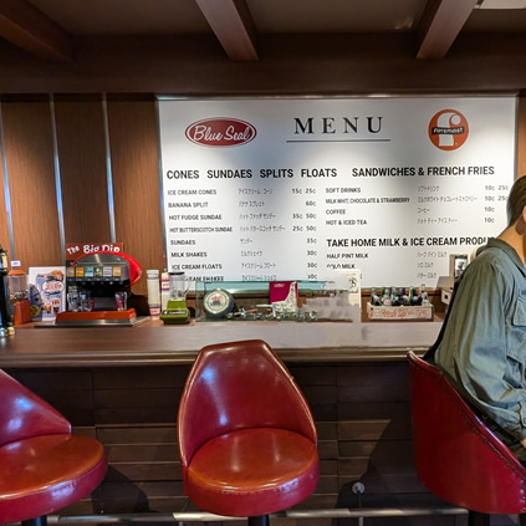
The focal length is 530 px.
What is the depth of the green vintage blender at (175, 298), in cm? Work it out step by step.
Endpoints: (175, 272), (175, 324)
Physical size ≈ 35.3 cm
Size in pixels = 324 - 272 = 52 px
Distance = focal length * physical size / size in pixels = 530 * 35.3 / 52 = 359.8 cm
